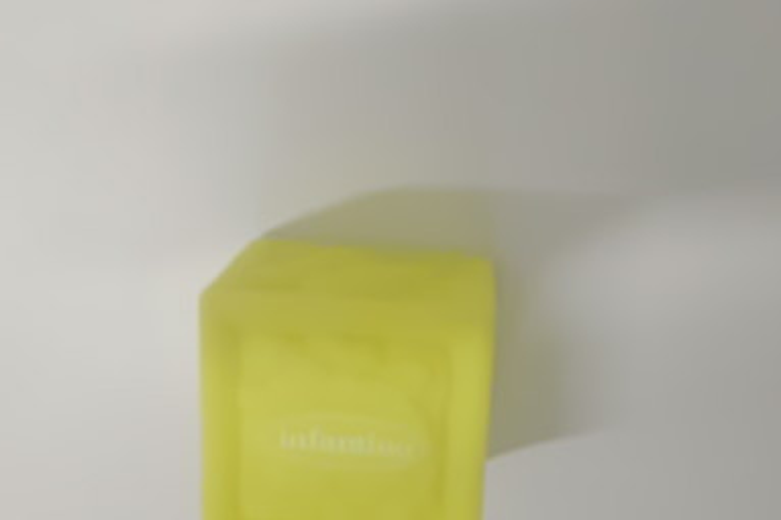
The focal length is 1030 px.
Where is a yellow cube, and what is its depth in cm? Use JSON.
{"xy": [347, 357], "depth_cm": 19.2}
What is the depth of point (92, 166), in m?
0.233
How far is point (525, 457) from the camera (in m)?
0.252
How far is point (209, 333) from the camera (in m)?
0.190
